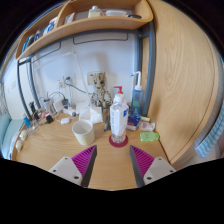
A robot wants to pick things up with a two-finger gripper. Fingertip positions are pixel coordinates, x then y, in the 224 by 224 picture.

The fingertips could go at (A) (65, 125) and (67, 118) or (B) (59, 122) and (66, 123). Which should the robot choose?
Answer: A

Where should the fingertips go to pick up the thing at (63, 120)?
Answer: [[59, 123], [72, 121]]

